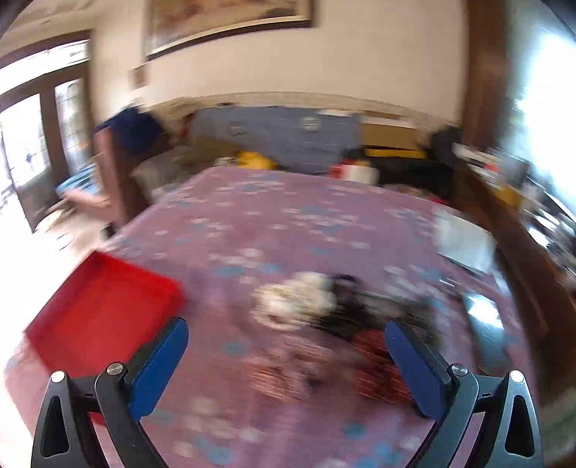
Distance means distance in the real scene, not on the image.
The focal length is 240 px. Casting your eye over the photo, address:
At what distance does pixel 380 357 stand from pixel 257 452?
0.166 metres

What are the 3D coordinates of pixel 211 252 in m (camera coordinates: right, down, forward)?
(-0.139, 0.033, 0.415)

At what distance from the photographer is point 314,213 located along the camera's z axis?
21.07 inches

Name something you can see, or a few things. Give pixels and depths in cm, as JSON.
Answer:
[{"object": "worktop", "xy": [291, 222], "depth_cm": 50.3}, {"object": "red tray", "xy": [102, 311], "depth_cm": 27.6}]

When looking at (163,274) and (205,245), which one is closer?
(163,274)

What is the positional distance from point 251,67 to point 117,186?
1.452 metres

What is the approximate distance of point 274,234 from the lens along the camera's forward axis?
465 mm

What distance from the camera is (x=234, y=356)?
0.257 metres

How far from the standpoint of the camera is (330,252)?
0.428m

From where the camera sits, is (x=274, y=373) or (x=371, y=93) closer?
(x=274, y=373)

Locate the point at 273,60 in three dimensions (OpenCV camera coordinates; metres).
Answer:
(-0.113, -1.418, 1.549)

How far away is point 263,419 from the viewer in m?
0.193

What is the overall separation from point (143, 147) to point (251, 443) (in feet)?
6.402

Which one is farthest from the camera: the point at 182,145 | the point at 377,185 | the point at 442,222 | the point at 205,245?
the point at 182,145

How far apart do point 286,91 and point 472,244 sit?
176.7cm

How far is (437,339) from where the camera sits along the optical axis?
0.239 metres

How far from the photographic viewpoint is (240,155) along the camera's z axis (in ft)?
5.330

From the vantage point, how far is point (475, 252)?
0.415 metres
